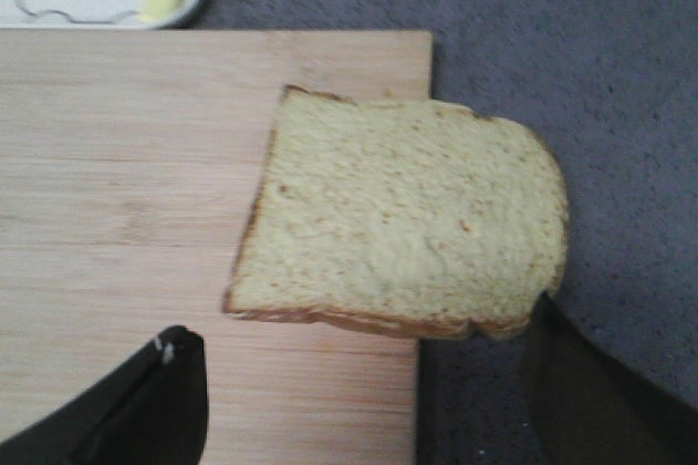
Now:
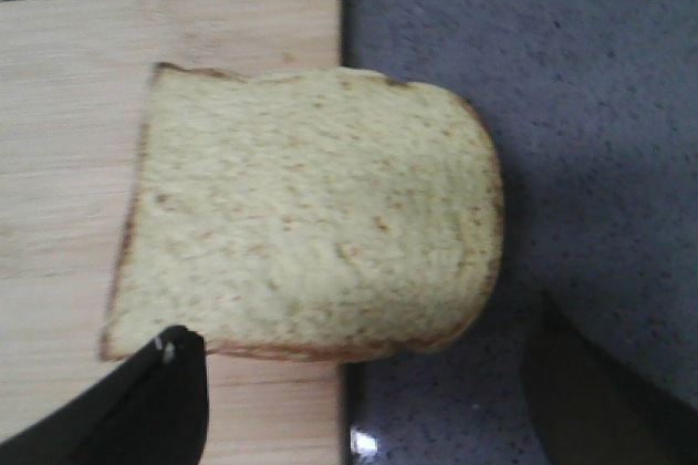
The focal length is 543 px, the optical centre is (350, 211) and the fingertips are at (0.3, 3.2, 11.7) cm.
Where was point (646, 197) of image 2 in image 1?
[685, 235]
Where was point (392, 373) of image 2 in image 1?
[457, 363]
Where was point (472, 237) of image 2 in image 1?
[542, 244]
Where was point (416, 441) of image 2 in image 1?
[477, 425]
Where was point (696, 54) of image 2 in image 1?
out of view
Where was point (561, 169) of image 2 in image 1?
[612, 206]
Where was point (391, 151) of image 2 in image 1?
[475, 169]
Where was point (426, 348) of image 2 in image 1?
[498, 331]
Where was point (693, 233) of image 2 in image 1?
out of view
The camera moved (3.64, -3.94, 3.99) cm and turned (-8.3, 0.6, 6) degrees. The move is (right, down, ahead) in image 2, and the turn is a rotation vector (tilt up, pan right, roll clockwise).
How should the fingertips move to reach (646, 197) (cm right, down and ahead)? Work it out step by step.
Same point in image 1: (685, 235)
Lens distortion: small
Without the rotation = (685, 235) rotated by (8.3, -0.6, -6) degrees = (677, 121)
Shift in y = 121 - 197 = -76 px
Pixels from centre = 121 - 211 = -90 px
Depth = (focal length × move down - pixels from centre × move ahead) / shift = (543 × (-3.94) - (-90) × 3.99) / (-76) = (-2139.42 - (-359.1)) / (-76) = -1780.32 / (-76) = 23.4 cm
Right of the camera ≈ 12.6 cm
Down from the camera ≈ -0.6 cm
From the fingertips = (right, down, depth) - fingertips = (12.6, -0.6, 23.4) - (0.3, 3.2, 11.7) = (12.3, -3.8, 11.7) cm
Between the fingers? no
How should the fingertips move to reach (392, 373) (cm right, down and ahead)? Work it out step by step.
Same point in image 1: (457, 363)
Lens distortion: small
Without the rotation = (457, 363) rotated by (8.3, -0.6, -6) degrees = (459, 270)
Shift in y = 270 - 373 = -103 px
Pixels from centre = 270 - 211 = 59 px
Depth = (focal length × move down - pixels from centre × move ahead) / shift = (543 × (-3.94) - 59 × 3.99) / (-103) = (-2139.42 - 235.41) / (-103) = -2374.83 / (-103) = 23.1 cm
Right of the camera = (x - centre x) × depth / focal length = (392 - 350) × 23.1 / 543 = 1.8 cm
Down from the camera = (y - centre y) × depth / focal length = (373 - 211) × 23.1 / 543 = 6.9 cm
From the fingertips = (right, down, depth) - fingertips = (1.8, 6.9, 23.1) - (0.3, 3.2, 11.7) = (1.5, 3.7, 11.4) cm
Between the fingers? no
